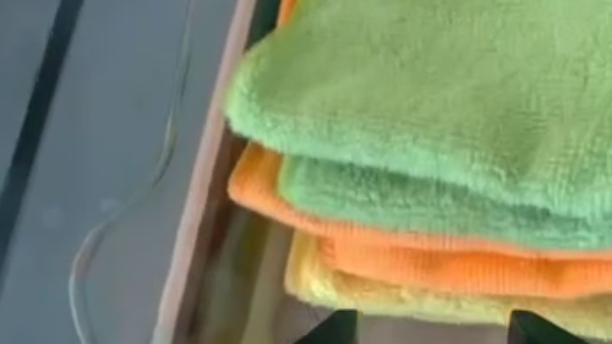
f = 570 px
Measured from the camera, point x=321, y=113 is 16 cm away.
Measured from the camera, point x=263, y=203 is 18 cm away.
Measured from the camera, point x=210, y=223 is 24 cm away.
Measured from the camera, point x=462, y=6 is 17 cm away.
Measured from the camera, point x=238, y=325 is 23 cm away.
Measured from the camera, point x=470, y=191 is 14 cm away.
